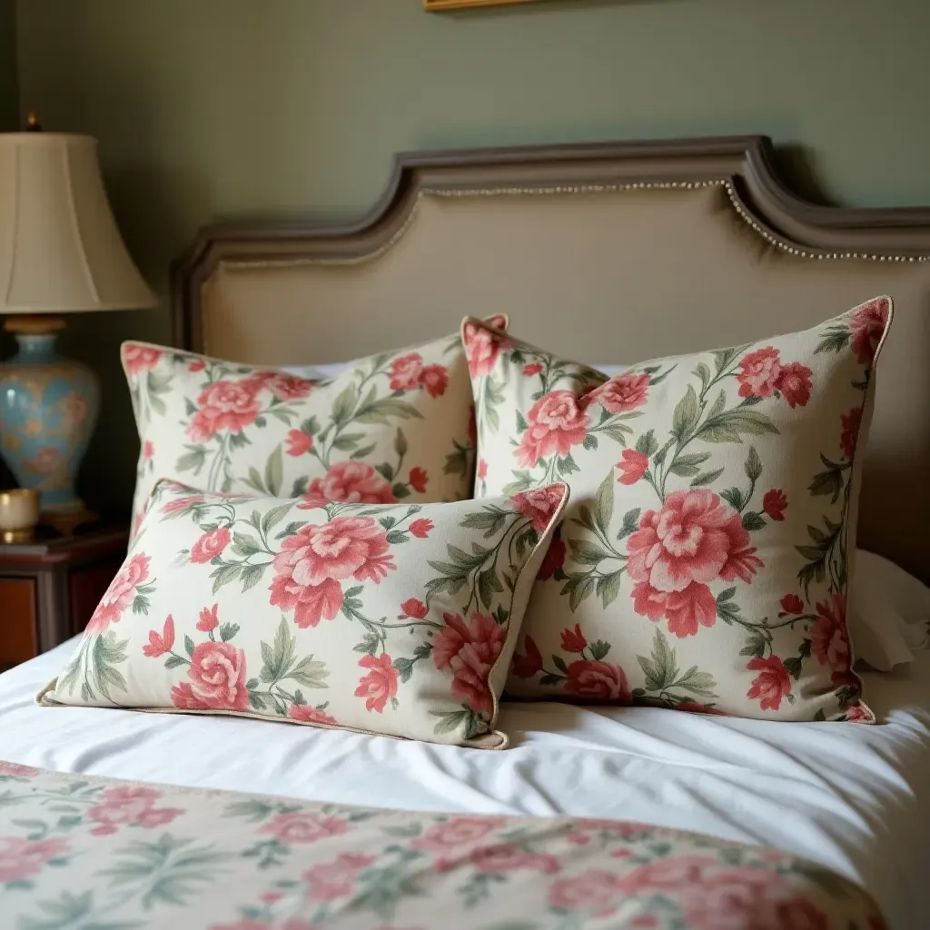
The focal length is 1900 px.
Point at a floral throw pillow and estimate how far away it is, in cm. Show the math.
Position in the image: (317, 611)
Opposite edges: (86, 629), (526, 596)
Apparent span = √((526 - 86)² + (629 - 596)²) = 441 px
Actual span ≈ 48.0 cm
Distance = focal length × actual span / apparent span = 1900 × 48.0 / 441 = 206.8 cm
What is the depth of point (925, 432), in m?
2.50
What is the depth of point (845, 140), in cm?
258.1
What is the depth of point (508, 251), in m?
2.72
